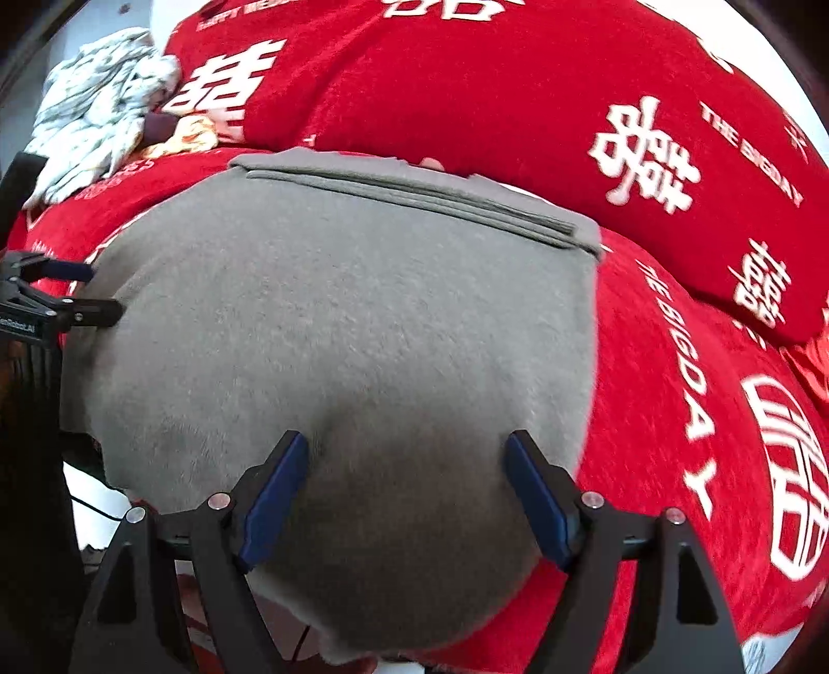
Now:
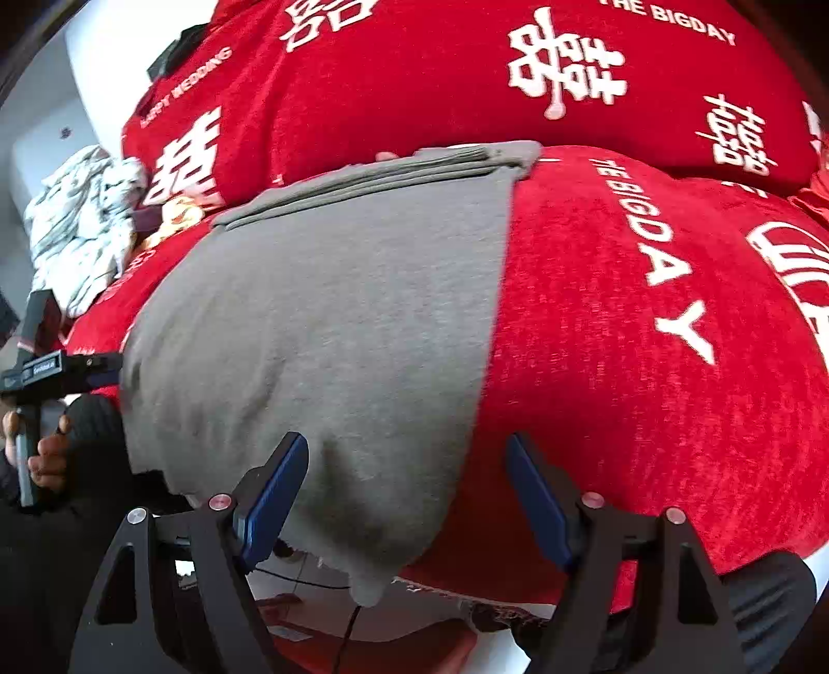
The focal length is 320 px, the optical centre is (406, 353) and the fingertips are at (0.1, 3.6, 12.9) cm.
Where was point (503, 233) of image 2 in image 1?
[590, 341]
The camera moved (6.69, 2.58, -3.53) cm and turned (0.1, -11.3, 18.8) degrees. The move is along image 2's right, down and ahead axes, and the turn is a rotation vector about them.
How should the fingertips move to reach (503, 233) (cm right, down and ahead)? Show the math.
In image 1: (590, 341)
Lens distortion: too large to triangulate
Depth ≈ 16.9 cm
Right of the camera ≈ 5.6 cm
Down from the camera ≈ -6.9 cm
Offset = (right, down, depth) − fingertips = (5.6, -6.9, 16.9) − (0.1, 3.6, 12.9) = (5.5, -10.5, 4.0) cm
If I closed now, would that point be between the fingertips? no
